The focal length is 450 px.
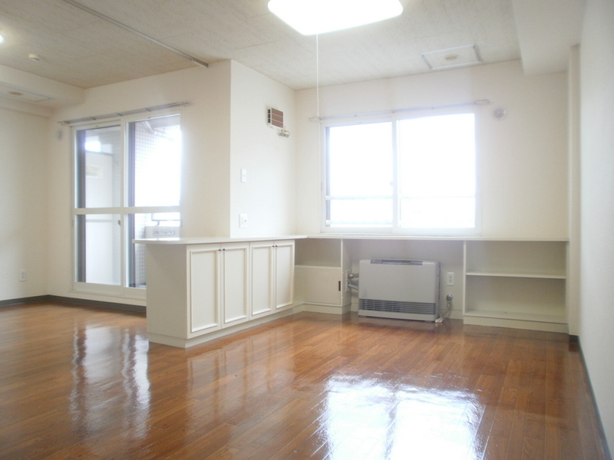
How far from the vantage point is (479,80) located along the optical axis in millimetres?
4578

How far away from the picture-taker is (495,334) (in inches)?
157

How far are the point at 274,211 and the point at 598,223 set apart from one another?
3.33 metres

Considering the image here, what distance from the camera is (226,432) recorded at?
2057 mm

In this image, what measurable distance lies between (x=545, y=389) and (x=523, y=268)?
2.01m

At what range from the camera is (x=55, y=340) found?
379 cm

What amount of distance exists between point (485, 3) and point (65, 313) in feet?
16.6

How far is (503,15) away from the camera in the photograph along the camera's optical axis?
3.48 metres

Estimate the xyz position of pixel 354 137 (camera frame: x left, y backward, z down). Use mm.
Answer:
(-562, -5246, -1083)

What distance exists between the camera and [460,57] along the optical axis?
14.3ft

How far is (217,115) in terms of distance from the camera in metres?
4.46

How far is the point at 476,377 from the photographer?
284 centimetres

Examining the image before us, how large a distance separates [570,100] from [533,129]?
592 mm

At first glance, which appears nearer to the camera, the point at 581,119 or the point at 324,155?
the point at 581,119

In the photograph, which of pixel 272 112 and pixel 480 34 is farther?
pixel 272 112

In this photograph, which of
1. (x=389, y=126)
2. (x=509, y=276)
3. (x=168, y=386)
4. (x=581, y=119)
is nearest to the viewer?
(x=168, y=386)

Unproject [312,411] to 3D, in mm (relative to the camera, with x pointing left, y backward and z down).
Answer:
(-30, -2301, 933)

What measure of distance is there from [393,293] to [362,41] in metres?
2.50

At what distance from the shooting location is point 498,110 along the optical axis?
14.7ft

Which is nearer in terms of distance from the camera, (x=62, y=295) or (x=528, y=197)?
(x=528, y=197)

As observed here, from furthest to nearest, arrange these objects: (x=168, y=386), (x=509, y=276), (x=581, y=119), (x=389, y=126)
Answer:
(x=389, y=126)
(x=509, y=276)
(x=581, y=119)
(x=168, y=386)

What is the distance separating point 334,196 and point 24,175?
13.0ft

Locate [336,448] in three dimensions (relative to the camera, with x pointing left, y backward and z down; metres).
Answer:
(-0.13, -1.92, 0.93)
